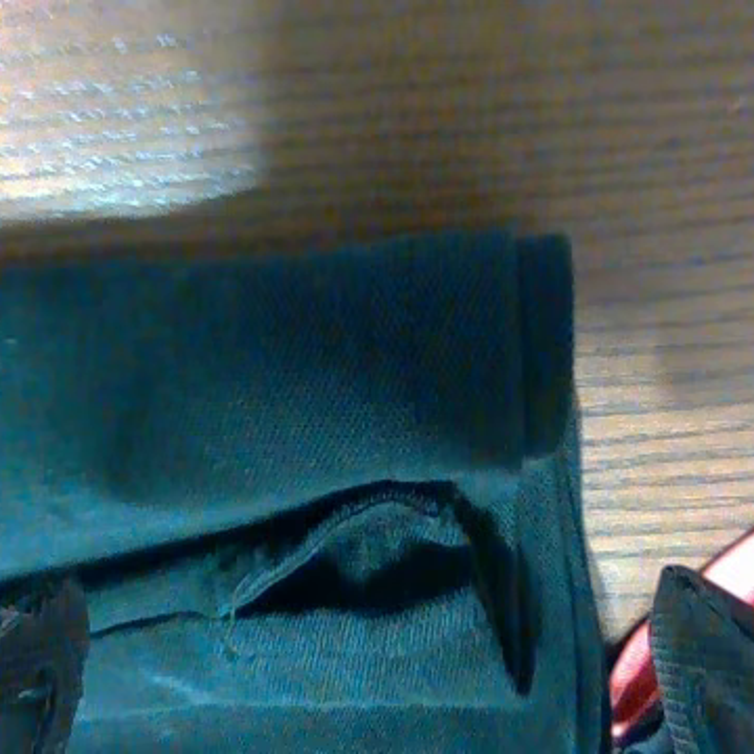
### Compute the x-y correction (end-effector frame, no approach) needed to point the gripper at the black fabric located at <256, 438>.
0.018 m left, 0.015 m up

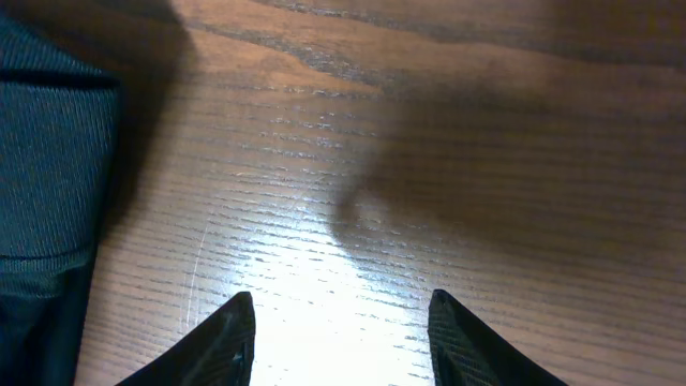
### Compute the x-y correction (end-effector frame, no approach) needed to point the gripper at the black fabric located at <58, 92>.
0.095 m left, 0.053 m up

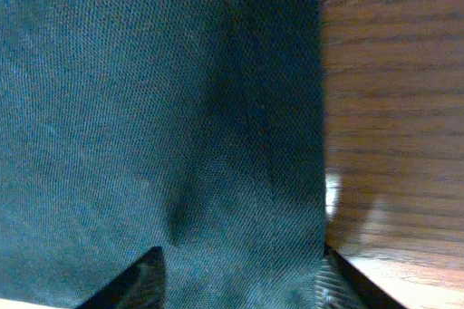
### Compute the x-y correction (end-effector frame, no approach) needed to point the gripper at the dark cloth located at <138, 104>.
0.028 m left, 0.051 m up

